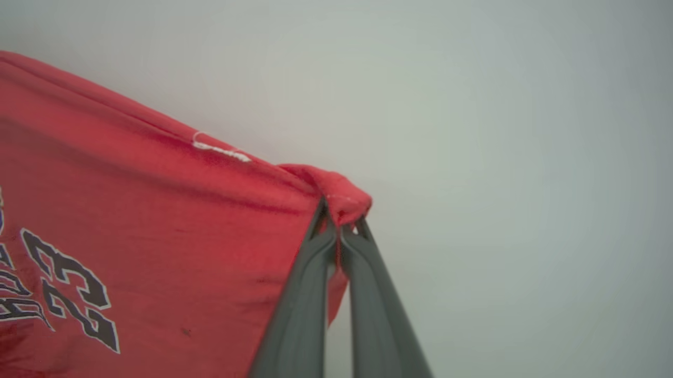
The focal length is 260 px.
Tell me the distance between the plain pale backdrop @ x=526, y=105 and the surface at x=617, y=301.
23.5 centimetres.

Distance to the surface at x=617, y=301 exceeds distance to the plain pale backdrop @ x=526, y=105 by how much?
3.4 centimetres.

Work out how far the surface at x=440, y=73 is from the camera's viewpoint.
22.5 centimetres.

In this picture, how far from the camera is the surface at x=619, y=300?
25.2 centimetres.

Depth estimate for the surface at x=408, y=113, please.
23.1 centimetres.

Find the real distance, not the image one, between the surface at x=581, y=208 and the surface at x=575, y=52.
14.3 centimetres.

